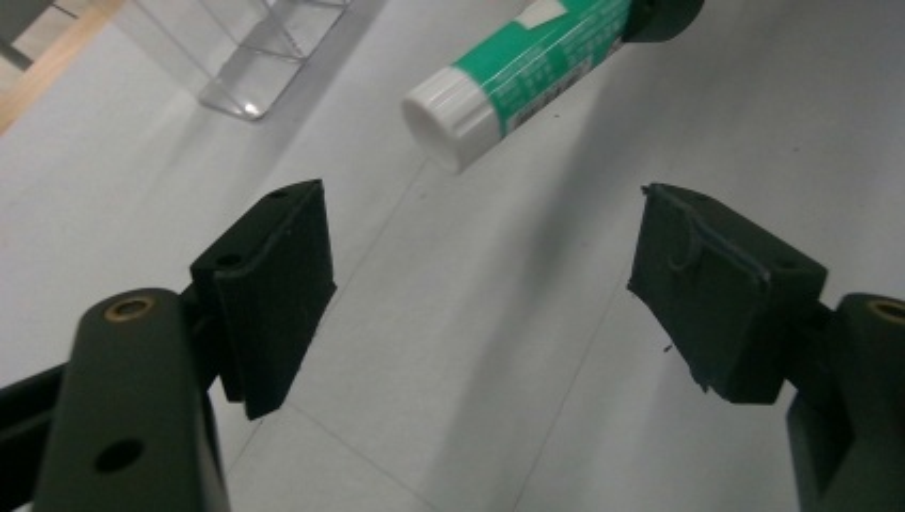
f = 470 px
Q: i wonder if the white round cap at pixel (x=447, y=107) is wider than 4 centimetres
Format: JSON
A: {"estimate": false}
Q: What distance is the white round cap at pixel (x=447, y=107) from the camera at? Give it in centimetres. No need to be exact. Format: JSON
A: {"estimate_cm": 11}
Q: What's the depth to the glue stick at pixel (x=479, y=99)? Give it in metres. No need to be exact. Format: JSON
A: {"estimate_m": 0.11}
